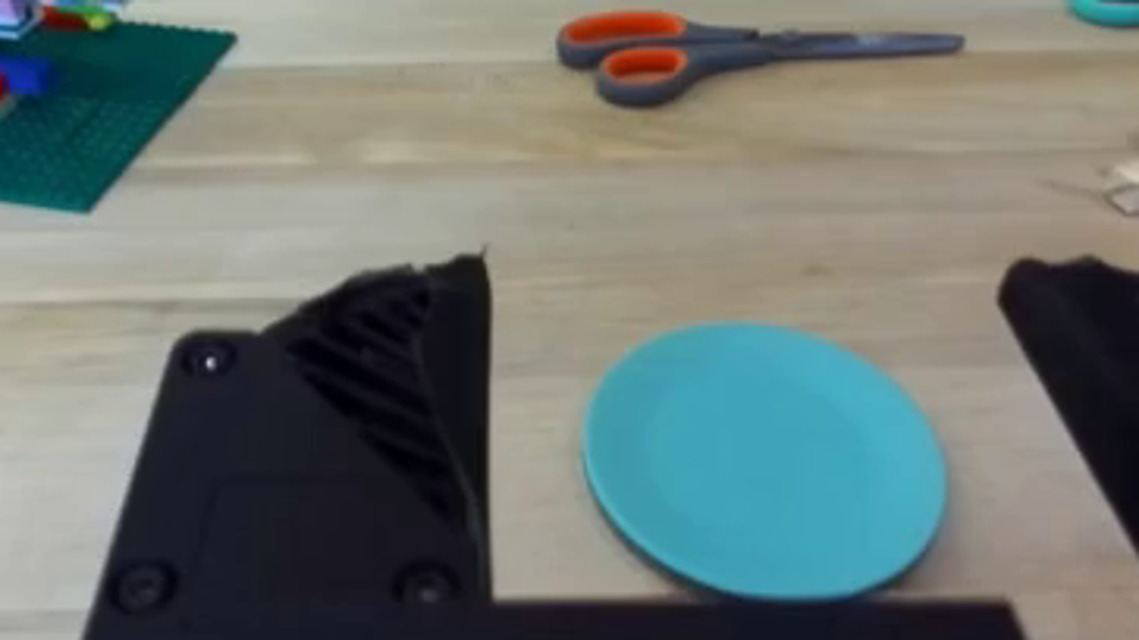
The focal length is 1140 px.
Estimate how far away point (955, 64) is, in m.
0.583
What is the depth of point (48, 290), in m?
0.452
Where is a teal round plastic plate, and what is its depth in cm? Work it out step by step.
Position in the image: (760, 450)
Endpoints: (585, 461), (942, 461)
Span in pixels = 942 - 585 = 357 px
Real span ≈ 11.4 cm
Depth = focal length · real span / span in pixels = 1140 · 11.4 / 357 = 36.4 cm
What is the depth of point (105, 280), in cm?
45.5
